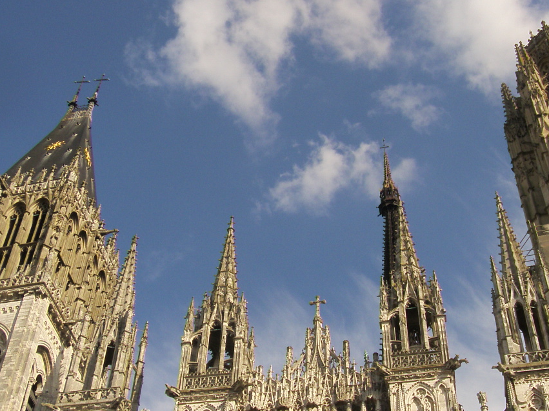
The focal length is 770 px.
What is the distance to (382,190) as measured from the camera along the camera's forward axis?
54.0 meters

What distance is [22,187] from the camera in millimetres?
46962

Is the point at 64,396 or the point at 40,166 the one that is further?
the point at 40,166

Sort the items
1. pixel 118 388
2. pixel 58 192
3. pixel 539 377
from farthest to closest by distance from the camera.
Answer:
pixel 58 192 → pixel 118 388 → pixel 539 377

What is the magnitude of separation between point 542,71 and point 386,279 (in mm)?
16727

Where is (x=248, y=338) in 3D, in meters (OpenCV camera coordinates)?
(-1.14, 5.76, 33.57)

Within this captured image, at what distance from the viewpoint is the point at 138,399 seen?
33533 mm

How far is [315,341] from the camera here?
1250 inches

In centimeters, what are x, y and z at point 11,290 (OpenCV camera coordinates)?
(-1309, 426, 3910)

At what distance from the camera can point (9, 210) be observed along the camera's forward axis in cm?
4573

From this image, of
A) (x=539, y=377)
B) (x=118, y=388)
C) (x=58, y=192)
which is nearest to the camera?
(x=539, y=377)

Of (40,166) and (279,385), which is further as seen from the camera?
(40,166)

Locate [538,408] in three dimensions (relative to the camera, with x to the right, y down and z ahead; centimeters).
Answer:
(905, 696, 2632)

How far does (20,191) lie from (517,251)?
29057 mm

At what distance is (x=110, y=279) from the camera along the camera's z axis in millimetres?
50021

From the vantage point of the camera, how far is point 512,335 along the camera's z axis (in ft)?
94.9

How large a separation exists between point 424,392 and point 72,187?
2685 centimetres

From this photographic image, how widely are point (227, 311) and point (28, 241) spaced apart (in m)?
15.4

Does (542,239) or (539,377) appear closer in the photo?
(539,377)

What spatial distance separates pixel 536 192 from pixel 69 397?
1002 inches

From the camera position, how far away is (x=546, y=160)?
129 ft

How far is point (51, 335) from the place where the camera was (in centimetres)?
3980

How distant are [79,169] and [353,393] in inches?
1119
